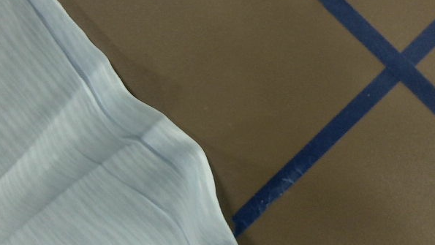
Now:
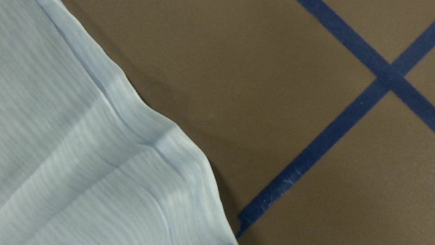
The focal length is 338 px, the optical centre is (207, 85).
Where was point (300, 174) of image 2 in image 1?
[301, 172]
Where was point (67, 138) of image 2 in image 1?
[46, 132]
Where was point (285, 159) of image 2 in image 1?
[285, 155]
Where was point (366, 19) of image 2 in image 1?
[374, 3]
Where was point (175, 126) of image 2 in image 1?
[163, 118]
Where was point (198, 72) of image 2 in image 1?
[190, 60]
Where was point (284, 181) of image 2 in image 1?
[283, 180]
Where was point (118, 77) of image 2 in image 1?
[101, 64]
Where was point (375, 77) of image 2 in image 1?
[384, 66]
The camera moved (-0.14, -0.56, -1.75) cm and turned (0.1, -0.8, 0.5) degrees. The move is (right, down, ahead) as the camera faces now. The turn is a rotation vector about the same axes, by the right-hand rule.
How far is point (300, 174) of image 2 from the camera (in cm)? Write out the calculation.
Match in image 1: (301, 172)
Lens distortion: small
With the camera's turn undone = (301, 172) rotated by (-0.1, 0.8, -0.5) degrees = (307, 172)
Shift in x = 307 - 300 = 7 px, too small to triangulate
Estimated depth: about 19.5 cm
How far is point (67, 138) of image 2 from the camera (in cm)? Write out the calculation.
Match in image 1: (46, 132)
Lens distortion: small
With the camera's turn undone = (46, 132) rotated by (-0.1, 0.8, -0.5) degrees = (52, 134)
Shift in x = 52 - 67 = -15 px
Pixels from centre = 52 - 207 = -155 px
Depth = (focal length * move right - pixels from centre * move ahead) / shift = (338 * (-0.14) - (-155) * (-1.75)) / (-15) = (-47.32 - 271.25) / (-15) = -318.57 / (-15) = 21.2 cm
